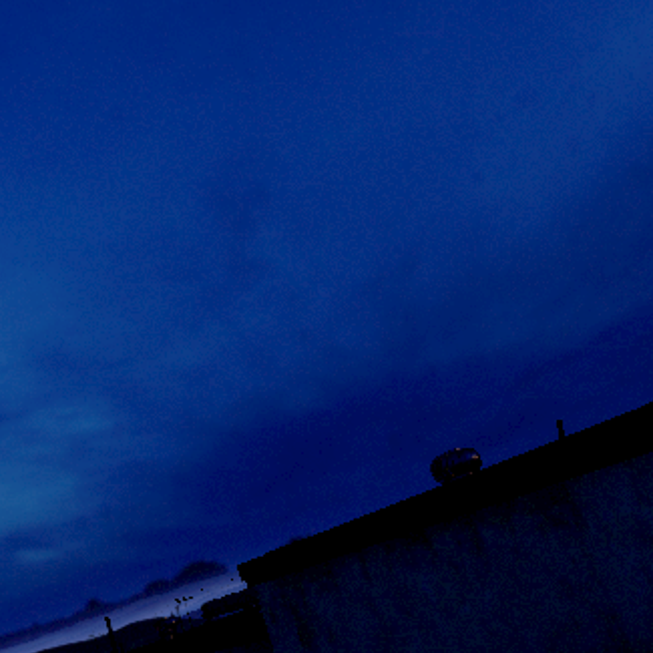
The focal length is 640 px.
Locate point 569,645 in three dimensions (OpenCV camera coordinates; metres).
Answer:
(1.63, 2.14, 4.01)

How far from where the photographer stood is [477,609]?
4.53m

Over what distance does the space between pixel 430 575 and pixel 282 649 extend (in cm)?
229

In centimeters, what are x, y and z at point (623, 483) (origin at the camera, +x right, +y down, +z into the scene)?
(182, 97, 384)

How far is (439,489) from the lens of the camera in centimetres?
472

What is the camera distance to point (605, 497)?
3.91 m

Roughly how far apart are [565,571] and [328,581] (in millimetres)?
2385

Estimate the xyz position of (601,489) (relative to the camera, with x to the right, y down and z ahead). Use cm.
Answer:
(173, 104, 393)

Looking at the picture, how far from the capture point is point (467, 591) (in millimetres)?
4602

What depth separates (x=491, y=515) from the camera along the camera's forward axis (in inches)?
177

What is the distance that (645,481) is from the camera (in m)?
3.75

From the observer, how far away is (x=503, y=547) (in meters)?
4.40

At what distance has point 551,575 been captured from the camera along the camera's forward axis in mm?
4131

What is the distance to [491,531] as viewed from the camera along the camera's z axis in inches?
176

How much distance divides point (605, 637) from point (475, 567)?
3.30 ft
